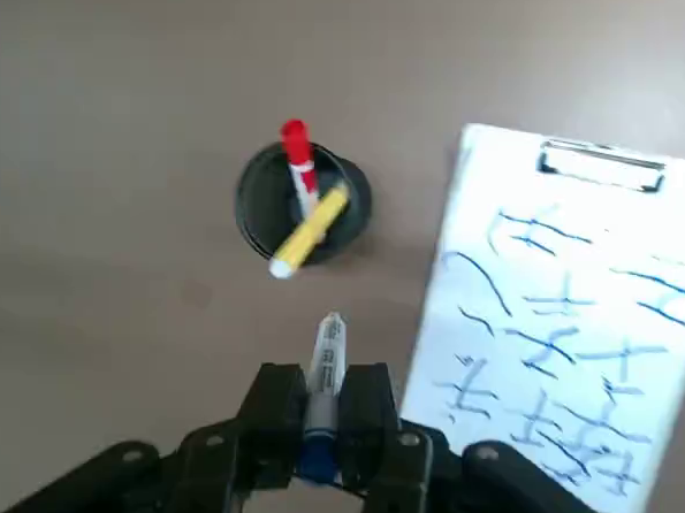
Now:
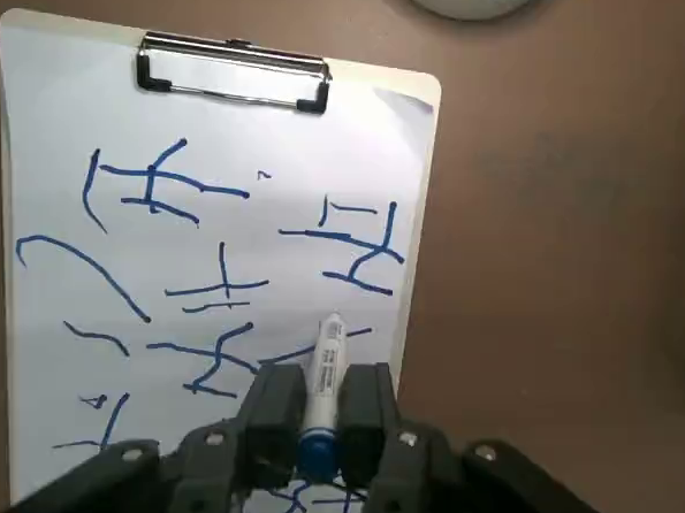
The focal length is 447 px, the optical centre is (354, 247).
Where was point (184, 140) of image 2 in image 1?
[557, 204]
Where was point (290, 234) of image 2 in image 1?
[617, 272]
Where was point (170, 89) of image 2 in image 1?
[556, 172]
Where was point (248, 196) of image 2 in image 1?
[591, 243]
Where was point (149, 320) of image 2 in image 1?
[510, 315]
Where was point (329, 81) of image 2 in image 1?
[665, 174]
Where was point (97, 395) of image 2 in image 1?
[467, 357]
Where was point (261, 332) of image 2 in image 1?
[584, 336]
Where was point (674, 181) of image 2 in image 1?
out of view
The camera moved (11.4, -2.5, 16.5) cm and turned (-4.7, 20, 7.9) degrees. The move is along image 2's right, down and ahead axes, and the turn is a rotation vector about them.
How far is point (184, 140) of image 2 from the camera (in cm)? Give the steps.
In image 1: (557, 204)
Lens distortion: small
With the camera's turn undone = (557, 204) rotated by (4.7, -20, -7.9) degrees = (381, 156)
Parallax in x = 381 - 184 = 197 px
Pixels from centre = 381 - 354 = 27 px
Depth = (focal length * move right - pixels from centre * move ahead) / parallax = (447 * 11.4 - 27 * 16.5) / 197 = (5095.8 - 445.5) / 197 = 4650.3 / 197 = 23.6 cm
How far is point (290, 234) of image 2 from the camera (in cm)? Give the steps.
In image 1: (617, 272)
Lens distortion: small
With the camera's turn undone = (617, 272) rotated by (4.7, -20, -7.9) degrees = (436, 212)
Parallax in x = 436 - 290 = 146 px
Pixels from centre = 436 - 354 = 82 px
Depth = (focal length * move right - pixels from centre * move ahead) / parallax = (447 * 11.4 - 82 * 16.5) / 146 = (5095.8 - 1353) / 146 = 3742.8 / 146 = 25.6 cm
